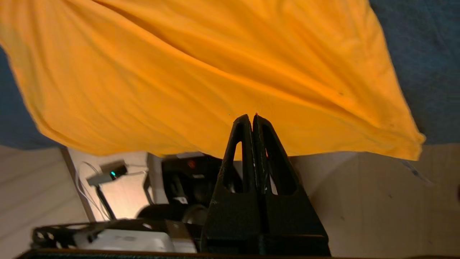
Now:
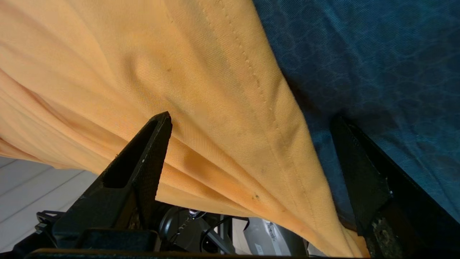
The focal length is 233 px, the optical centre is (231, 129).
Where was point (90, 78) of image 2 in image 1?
[238, 22]
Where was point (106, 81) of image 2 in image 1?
[256, 19]
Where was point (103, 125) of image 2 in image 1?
[237, 53]
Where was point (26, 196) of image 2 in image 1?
out of view
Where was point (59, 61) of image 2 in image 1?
[215, 13]
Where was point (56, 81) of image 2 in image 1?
[205, 28]
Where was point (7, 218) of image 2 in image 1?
out of view
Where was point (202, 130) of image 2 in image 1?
[319, 41]
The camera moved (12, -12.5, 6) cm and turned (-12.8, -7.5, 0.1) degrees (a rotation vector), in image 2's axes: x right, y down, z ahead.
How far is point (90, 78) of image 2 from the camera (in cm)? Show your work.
Match in image 1: (238, 22)
Lens distortion: small
Corrected for the turn = (238, 22) rotated by (12.8, 7.5, -0.1) degrees = (272, -52)
Disparity in x = 272 − 90 = 182 px
Pixels from centre = 272 − 231 = 41 px
Depth = (focal length × move right − pixels from centre × move ahead) ÷ disparity = (233 × 12 − 41 × 6) ÷ 182 = (2796 − 246) ÷ 182 = 2550 ÷ 182 = 14.0 cm
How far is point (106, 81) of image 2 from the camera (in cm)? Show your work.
Match in image 1: (256, 19)
Lens distortion: small
Corrected for the turn = (256, 19) rotated by (12.8, 7.5, -0.1) degrees = (294, -58)
Disparity in x = 294 − 106 = 188 px
Pixels from centre = 294 − 231 = 63 px
Depth = (focal length × move right − pixels from centre × move ahead) ÷ disparity = (233 × 12 − 63 × 6) ÷ 188 = (2796 − 378) ÷ 188 = 2418 ÷ 188 = 12.9 cm
